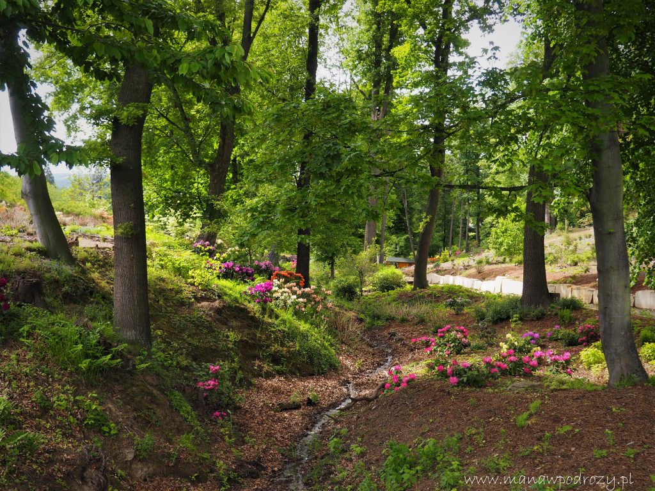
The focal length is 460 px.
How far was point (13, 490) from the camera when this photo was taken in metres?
3.24

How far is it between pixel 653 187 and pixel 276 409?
23.5 feet

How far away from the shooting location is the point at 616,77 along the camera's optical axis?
495 cm

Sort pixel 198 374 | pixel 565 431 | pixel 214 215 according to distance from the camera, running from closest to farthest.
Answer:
pixel 565 431 < pixel 198 374 < pixel 214 215

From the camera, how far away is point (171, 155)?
48.8 feet

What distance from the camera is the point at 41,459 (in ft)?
11.8

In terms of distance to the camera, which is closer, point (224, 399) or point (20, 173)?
point (20, 173)

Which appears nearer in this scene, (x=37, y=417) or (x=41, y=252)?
(x=37, y=417)

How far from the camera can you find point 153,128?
44.1 ft

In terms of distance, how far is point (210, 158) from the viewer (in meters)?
15.7

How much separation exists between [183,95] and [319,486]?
1048 centimetres

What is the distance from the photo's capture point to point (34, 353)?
457 cm

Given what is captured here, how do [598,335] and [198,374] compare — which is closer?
[198,374]

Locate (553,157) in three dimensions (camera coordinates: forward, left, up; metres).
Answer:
(5.34, -2.63, 1.02)

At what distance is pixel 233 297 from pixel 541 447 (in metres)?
6.24

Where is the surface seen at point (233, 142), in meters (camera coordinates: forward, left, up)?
(13.09, 2.67, 2.93)

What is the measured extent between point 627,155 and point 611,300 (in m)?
3.02

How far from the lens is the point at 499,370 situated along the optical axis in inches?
254

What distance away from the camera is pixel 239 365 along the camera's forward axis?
732 cm

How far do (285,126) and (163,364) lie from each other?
3695mm

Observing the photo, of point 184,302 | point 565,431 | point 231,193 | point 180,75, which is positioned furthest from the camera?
point 231,193

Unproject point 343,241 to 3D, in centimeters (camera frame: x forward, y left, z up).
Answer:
(1502, -53, 14)

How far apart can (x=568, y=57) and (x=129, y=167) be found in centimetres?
543
